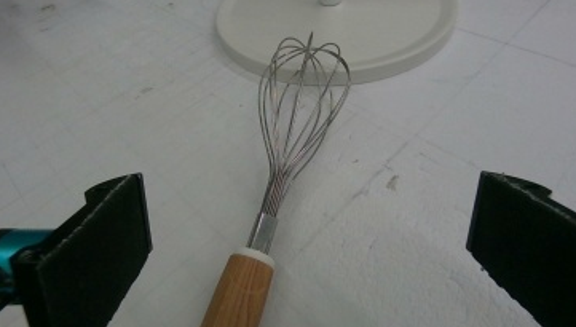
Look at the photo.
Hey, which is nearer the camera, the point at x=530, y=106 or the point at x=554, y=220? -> the point at x=554, y=220
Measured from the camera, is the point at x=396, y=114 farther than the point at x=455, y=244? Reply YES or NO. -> YES
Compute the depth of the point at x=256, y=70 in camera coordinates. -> 26.8cm
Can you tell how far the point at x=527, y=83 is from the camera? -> 23.4cm
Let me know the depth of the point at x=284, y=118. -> 23.4cm
